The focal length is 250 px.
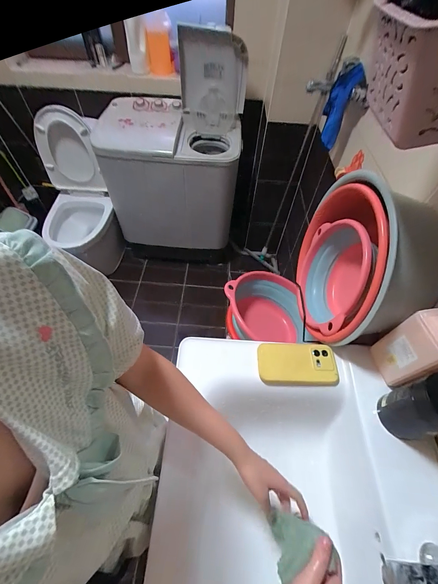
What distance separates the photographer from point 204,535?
44.8cm

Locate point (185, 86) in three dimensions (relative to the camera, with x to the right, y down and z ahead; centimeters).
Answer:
(-19.1, -115.5, 143.2)

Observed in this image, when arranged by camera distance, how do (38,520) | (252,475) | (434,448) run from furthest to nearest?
(434,448) → (252,475) → (38,520)

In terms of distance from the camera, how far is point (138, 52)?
1400 mm

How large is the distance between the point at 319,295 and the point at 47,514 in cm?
75.5

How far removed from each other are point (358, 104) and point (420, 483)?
1021 millimetres

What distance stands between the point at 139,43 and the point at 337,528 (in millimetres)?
2109

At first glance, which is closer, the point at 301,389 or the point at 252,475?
the point at 252,475

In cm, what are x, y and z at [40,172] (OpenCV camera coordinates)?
(-124.2, -82.7, 177.0)

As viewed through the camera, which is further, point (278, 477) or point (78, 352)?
point (278, 477)

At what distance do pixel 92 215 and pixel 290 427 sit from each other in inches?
71.11

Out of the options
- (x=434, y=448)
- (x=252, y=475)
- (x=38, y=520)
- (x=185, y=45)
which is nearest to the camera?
(x=38, y=520)

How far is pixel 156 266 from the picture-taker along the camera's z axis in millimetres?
1854

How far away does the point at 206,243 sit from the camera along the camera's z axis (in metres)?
1.873

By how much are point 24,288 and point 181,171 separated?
1304mm

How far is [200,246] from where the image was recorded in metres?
1.883

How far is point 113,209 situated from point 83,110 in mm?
551

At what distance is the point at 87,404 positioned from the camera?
255mm

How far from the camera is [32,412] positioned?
19.8cm

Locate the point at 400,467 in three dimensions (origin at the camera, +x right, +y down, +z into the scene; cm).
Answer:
(32.5, 31.4, 45.5)

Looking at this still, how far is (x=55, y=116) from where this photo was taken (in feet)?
4.558

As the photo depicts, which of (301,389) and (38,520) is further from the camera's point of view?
(301,389)

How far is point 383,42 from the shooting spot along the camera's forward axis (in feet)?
1.063
